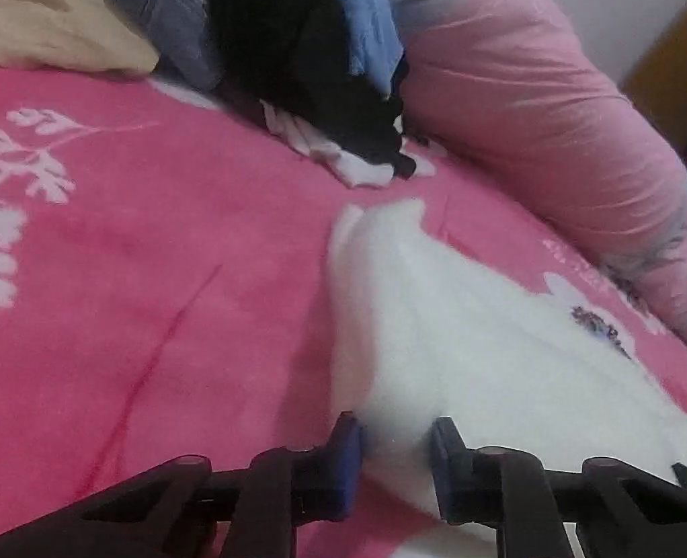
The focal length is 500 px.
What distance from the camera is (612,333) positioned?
58.4 cm

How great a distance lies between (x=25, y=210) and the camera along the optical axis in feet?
0.584

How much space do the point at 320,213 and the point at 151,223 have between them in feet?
0.493

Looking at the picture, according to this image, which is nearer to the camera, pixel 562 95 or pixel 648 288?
pixel 562 95

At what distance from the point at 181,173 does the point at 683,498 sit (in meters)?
0.285

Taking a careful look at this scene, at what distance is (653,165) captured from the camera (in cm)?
70.9

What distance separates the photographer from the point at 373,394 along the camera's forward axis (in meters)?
0.151

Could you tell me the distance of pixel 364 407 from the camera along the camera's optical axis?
0.487 feet

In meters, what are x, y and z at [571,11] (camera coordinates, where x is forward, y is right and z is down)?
(2.088, 1.103, -1.377)

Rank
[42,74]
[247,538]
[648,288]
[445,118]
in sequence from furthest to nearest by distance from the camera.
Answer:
[648,288]
[445,118]
[42,74]
[247,538]

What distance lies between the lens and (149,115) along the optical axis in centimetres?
32.1

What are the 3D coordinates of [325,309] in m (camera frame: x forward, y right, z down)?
(0.256, -0.009, 0.015)

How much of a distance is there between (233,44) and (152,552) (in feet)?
1.343

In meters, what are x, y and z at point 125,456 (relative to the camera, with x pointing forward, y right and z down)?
(0.131, -0.065, 0.050)

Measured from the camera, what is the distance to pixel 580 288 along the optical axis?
0.644 meters

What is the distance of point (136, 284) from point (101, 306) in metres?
0.022

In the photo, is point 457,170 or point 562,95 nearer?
point 562,95

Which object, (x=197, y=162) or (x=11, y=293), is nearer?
(x=11, y=293)

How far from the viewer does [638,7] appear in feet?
6.552

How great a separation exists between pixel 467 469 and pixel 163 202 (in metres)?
0.205

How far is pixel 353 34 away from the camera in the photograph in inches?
19.34

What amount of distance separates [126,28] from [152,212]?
0.204 meters

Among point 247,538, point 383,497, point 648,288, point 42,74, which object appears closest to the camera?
point 247,538
